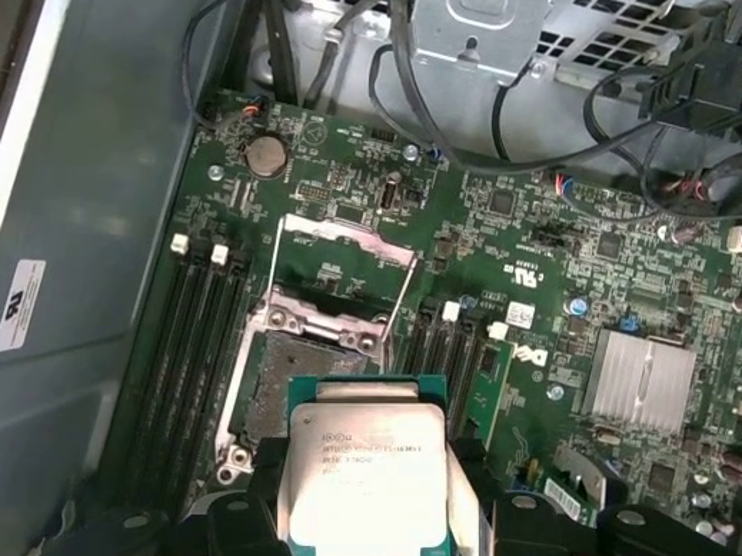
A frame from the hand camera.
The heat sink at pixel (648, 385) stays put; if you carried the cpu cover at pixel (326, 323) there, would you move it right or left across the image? right
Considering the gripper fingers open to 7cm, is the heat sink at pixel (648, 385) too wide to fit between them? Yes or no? no
